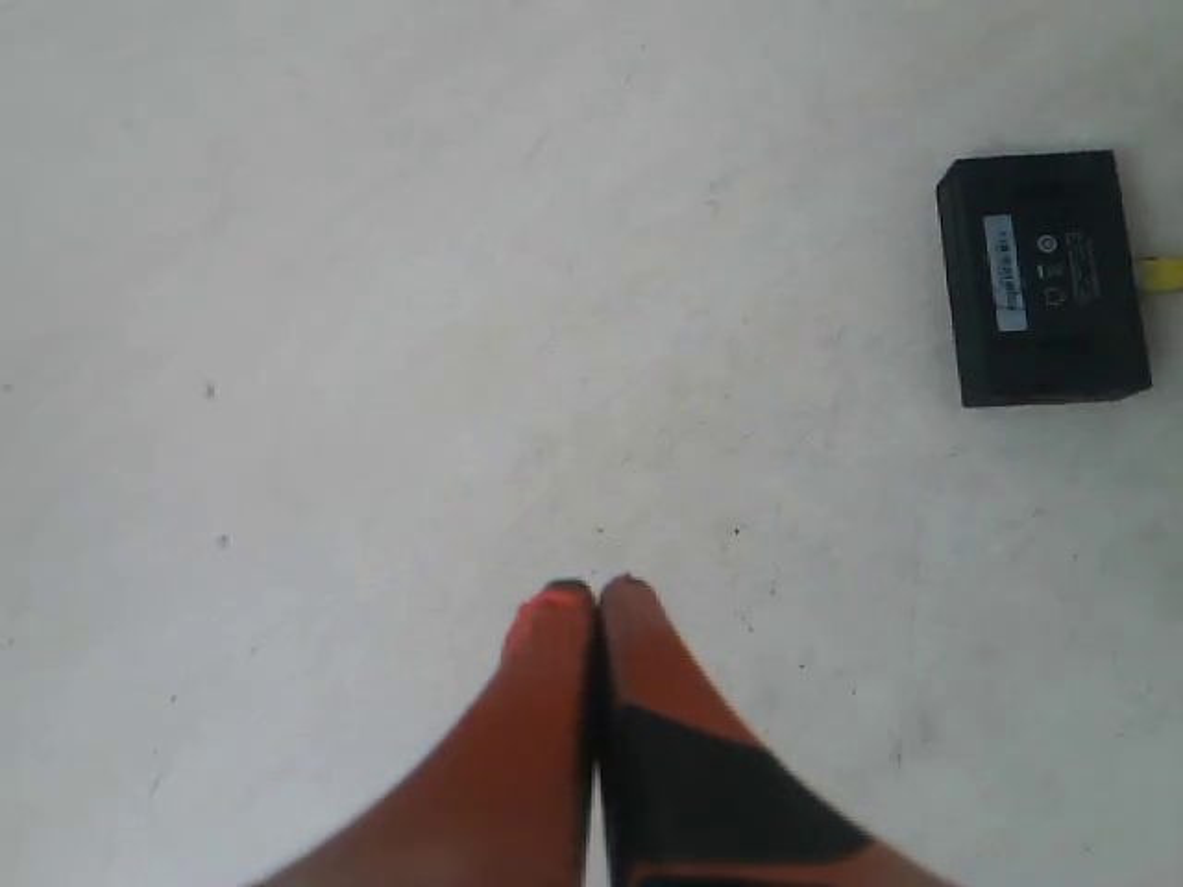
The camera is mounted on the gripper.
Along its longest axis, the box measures 83 millimeters.
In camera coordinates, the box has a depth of 299 millimeters.
